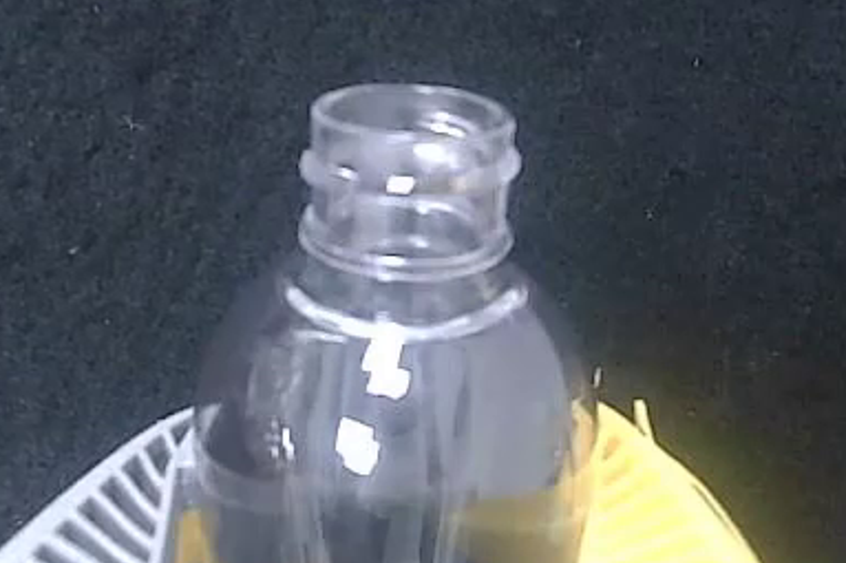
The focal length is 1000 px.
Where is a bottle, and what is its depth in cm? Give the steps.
Pixel: (398, 409)
Edges: (197, 461), (588, 461)
Span in the image = 588 - 197 = 391 px
Physical span ≈ 4.2 cm
Distance = focal length · physical span / span in the image = 1000 · 4.2 / 391 = 10.7 cm
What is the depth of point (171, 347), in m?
0.180
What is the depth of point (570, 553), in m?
0.105
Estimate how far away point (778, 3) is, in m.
0.206
